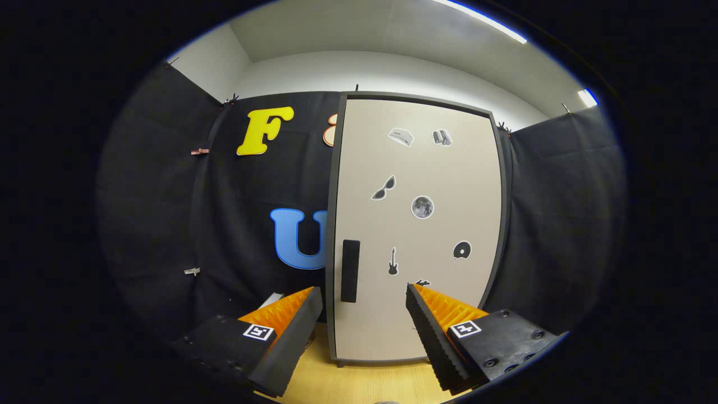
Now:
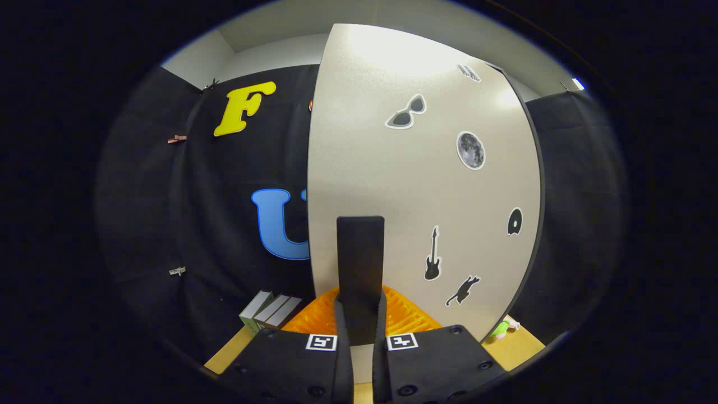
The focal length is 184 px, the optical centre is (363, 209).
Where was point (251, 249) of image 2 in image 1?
[265, 258]
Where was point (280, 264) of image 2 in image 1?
[290, 272]
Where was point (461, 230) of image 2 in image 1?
[413, 252]
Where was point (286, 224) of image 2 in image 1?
[299, 239]
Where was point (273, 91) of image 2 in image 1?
[291, 117]
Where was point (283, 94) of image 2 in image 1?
[300, 121]
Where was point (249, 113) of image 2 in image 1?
[269, 137]
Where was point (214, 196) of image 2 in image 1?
[235, 208]
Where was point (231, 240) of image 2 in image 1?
[248, 247]
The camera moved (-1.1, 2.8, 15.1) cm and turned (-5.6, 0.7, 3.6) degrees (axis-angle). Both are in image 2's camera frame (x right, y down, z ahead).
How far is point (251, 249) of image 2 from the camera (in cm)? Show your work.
Same point in image 1: (265, 258)
Lens distortion: too large to triangulate
Depth by eye: about 59.3 cm
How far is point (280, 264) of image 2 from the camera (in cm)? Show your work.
Same point in image 1: (290, 272)
Lens distortion: too large to triangulate
Depth by eye: about 61.2 cm
